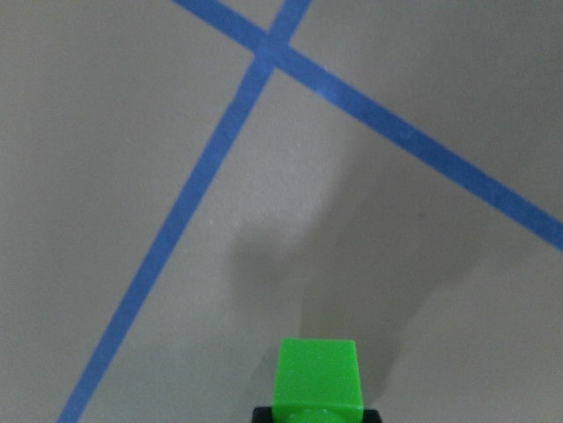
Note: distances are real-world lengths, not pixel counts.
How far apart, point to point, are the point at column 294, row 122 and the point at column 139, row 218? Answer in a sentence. The real-world distance between the point at column 294, row 122 and the point at column 139, row 218 is approximately 0.086 metres.
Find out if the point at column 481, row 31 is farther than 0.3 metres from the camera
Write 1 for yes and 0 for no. 0
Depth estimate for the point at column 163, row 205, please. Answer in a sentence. From where the picture was taken, the point at column 163, row 205 is about 0.192 metres away.
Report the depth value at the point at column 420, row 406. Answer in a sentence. The point at column 420, row 406 is at a depth of 0.203 metres.
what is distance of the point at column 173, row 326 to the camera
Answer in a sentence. The depth of the point at column 173, row 326 is 0.205 metres.
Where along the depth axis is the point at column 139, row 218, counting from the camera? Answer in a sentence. From the lens, the point at column 139, row 218 is about 0.195 metres away.
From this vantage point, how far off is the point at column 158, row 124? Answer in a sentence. The point at column 158, row 124 lies at roughly 0.185 metres from the camera.
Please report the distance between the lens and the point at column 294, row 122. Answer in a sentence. The estimated depth of the point at column 294, row 122 from the camera is 0.180 metres.
